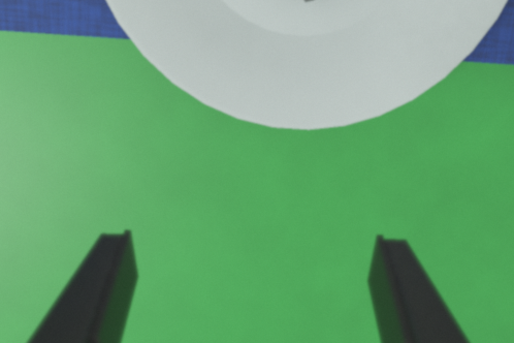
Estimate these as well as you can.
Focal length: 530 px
Would you say the point at (498, 238) is less than 10 cm from the gripper's fingertips?
a: No b: Yes
a: No
Would you say the point at (283, 279) is less than 30 cm from the gripper's fingertips?
a: No b: Yes
b: Yes
Would you say the point at (267, 325) is less than 10 cm from the gripper's fingertips?
a: Yes b: No
b: No
